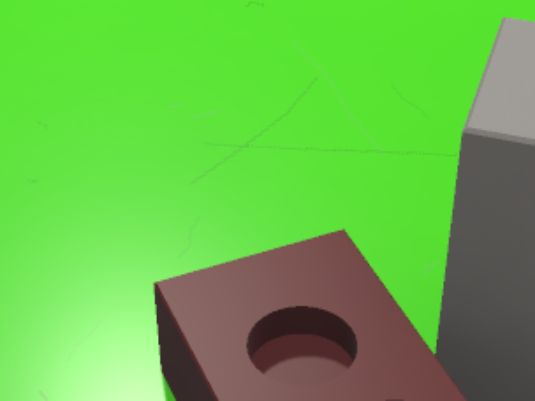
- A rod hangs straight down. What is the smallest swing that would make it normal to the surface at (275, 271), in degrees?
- about 0 degrees
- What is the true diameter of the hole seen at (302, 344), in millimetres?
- about 23 millimeters
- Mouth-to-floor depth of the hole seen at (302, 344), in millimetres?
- about 8 millimeters
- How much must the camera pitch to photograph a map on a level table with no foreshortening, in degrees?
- about 51 degrees
